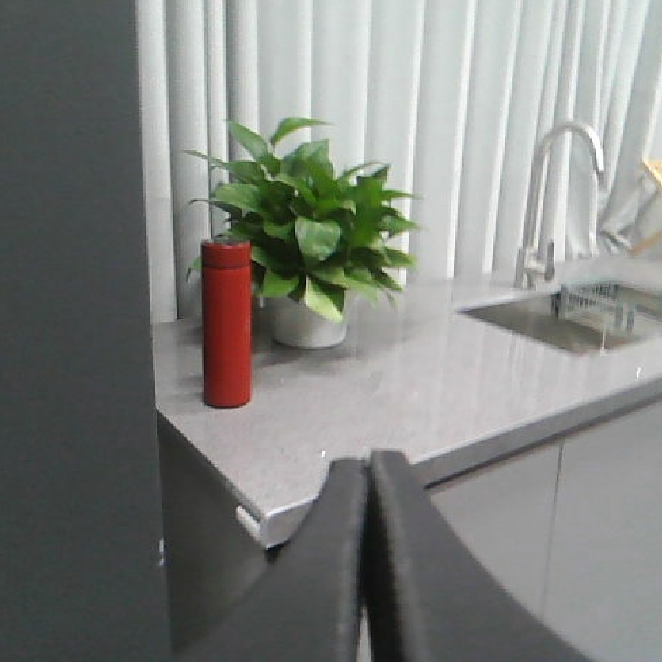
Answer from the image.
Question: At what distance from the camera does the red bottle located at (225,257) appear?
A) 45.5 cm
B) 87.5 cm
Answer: B) 87.5 cm

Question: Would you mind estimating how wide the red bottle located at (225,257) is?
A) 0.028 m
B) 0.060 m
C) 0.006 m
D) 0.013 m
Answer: B) 0.060 m

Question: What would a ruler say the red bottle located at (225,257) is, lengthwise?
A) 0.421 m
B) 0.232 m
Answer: B) 0.232 m

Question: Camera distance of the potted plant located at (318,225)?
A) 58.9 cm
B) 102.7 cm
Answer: B) 102.7 cm

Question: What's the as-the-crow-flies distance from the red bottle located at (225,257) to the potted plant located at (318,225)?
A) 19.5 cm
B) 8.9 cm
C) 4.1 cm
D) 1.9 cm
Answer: A) 19.5 cm

